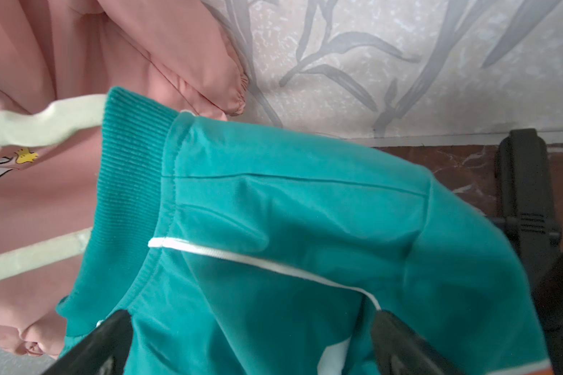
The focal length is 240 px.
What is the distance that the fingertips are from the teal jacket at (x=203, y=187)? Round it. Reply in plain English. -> The Euclidean distance from the gripper fingertips to the teal jacket at (x=203, y=187) is 7 centimeters.
